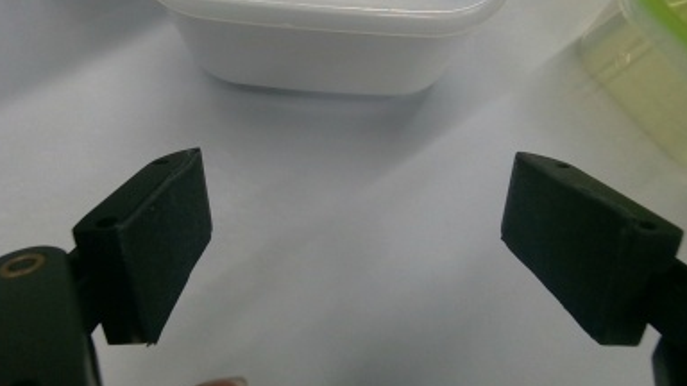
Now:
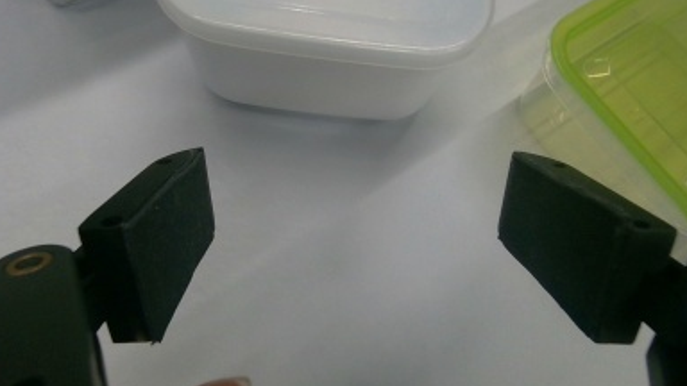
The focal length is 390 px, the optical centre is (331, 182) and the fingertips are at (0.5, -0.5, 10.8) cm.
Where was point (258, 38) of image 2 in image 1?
[249, 11]
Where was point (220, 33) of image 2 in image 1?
[207, 7]
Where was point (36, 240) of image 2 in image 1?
[31, 240]
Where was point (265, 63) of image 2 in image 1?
[261, 39]
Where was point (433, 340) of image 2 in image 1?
[444, 329]
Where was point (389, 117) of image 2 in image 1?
[402, 91]
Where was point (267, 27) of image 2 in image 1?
out of view
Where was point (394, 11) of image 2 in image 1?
out of view
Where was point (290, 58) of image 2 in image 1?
[288, 31]
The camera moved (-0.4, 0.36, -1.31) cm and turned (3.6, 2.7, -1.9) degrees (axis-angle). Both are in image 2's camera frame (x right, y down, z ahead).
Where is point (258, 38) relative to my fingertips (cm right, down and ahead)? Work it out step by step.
Same point in image 1: (249, 11)
Lens distortion: small
Without the rotation = (249, 11) rotated by (-3.6, -2.7, 1.9) degrees = (237, 35)
Shift in x = 237 - 258 = -21 px
Pixels from centre = 237 - 331 = -94 px
Depth = (focal length * move right - pixels from centre * move ahead) / shift = (390 * (-0.4) - (-94) * (-1.31)) / (-21) = (-156 - 123.14) / (-21) = -279.14 / (-21) = 13.3 cm
Right of the camera = (x - centre x) * depth / focal length = (258 - 331) * 13.3 / 390 = -2.5 cm
Down from the camera = (y - centre y) * depth / focal length = (38 - 182) * 13.3 / 390 = -4.9 cm
Offset = (right, down, depth) - fingertips = (-2.5, -4.9, 13.3) - (0.5, -0.5, 10.8) = (-3.0, -4.4, 2.5) cm
Between the fingers? no
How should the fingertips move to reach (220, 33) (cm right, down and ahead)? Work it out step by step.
Same point in image 1: (207, 7)
Lens distortion: small
Without the rotation = (207, 7) rotated by (-3.6, -2.7, 1.9) degrees = (195, 29)
Shift in x = 195 - 220 = -25 px
Pixels from centre = 195 - 331 = -136 px
Depth = (focal length * move right - pixels from centre * move ahead) / shift = (390 * (-0.4) - (-136) * (-1.31)) / (-25) = (-156 - 178.16) / (-25) = -334.16 / (-25) = 13.4 cm
Right of the camera = (x - centre x) * depth / focal length = (220 - 331) * 13.4 / 390 = -3.8 cm
Down from the camera = (y - centre y) * depth / focal length = (33 - 182) * 13.4 / 390 = -5.1 cm
Offset = (right, down, depth) - fingertips = (-3.8, -5.1, 13.4) - (0.5, -0.5, 10.8) = (-4.3, -4.6, 2.6) cm
Between the fingers? no
